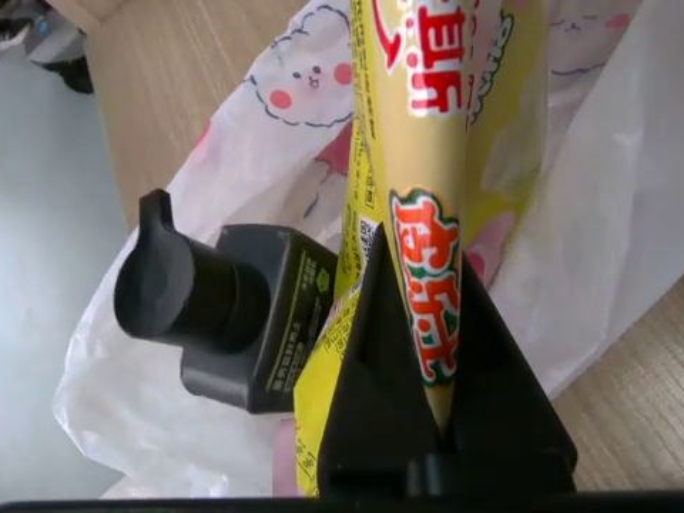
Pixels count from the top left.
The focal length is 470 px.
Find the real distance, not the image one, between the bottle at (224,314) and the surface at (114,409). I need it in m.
0.077

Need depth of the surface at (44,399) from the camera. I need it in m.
1.407

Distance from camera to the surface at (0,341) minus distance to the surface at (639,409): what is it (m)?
1.405

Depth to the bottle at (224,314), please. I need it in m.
0.139

